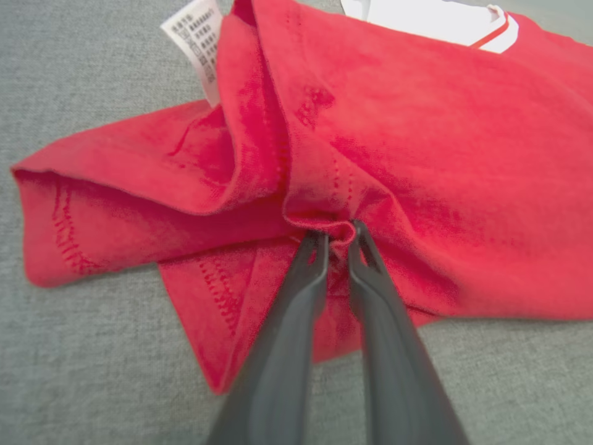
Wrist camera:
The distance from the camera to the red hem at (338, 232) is 95 mm.
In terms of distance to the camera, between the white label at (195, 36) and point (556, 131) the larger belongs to point (556, 131).
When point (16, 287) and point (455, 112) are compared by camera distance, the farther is point (455, 112).
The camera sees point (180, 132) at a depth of 116 mm.
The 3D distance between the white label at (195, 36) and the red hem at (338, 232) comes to 79 mm.
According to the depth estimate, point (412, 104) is 118 mm from the camera.
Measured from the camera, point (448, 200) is 106 mm away.
